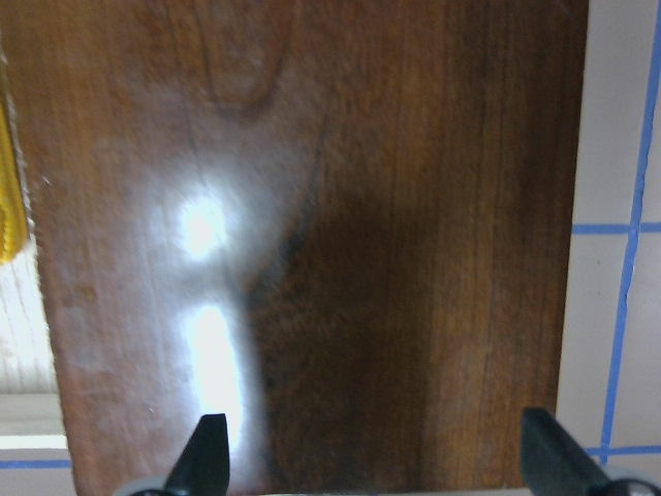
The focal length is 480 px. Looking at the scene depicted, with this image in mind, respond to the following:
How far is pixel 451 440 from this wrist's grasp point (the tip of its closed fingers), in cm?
13.3

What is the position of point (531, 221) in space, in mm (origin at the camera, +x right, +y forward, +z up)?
(101, 245, 14)

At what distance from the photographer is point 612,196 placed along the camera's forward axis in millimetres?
443

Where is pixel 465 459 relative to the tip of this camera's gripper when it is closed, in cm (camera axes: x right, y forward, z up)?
(6.3, 11.3, -6.2)

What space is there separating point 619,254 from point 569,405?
161mm

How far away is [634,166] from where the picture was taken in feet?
1.432

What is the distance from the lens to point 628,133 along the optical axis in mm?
430

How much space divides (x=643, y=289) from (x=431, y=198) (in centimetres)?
34.0

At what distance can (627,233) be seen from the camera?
1.476ft

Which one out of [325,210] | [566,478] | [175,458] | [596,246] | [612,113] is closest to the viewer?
[566,478]

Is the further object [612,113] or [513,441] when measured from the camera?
[612,113]

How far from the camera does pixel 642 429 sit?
497mm

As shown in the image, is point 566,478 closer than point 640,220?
Yes

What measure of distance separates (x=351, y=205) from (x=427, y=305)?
67 mm

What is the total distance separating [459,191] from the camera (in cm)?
24.2

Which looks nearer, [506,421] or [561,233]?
[561,233]

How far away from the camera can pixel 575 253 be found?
1.497 ft

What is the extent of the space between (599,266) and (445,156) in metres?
0.302

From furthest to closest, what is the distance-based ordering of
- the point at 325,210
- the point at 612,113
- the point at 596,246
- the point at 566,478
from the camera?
1. the point at 596,246
2. the point at 612,113
3. the point at 325,210
4. the point at 566,478

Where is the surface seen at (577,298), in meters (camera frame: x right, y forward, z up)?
(0.238, 0.465, -0.047)

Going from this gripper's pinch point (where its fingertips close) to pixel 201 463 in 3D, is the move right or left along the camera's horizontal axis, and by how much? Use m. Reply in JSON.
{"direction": "left", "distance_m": 0.045}

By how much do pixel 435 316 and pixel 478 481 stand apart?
10.4 centimetres

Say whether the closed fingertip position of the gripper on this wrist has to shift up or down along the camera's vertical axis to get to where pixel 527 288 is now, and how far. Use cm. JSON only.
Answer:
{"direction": "up", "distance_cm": 3.7}

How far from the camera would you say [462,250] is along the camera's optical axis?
0.249 meters

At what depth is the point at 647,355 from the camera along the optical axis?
18.83 inches

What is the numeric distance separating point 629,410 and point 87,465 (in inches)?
19.63

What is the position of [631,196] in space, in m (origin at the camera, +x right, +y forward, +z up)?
(0.276, 0.443, 0.049)
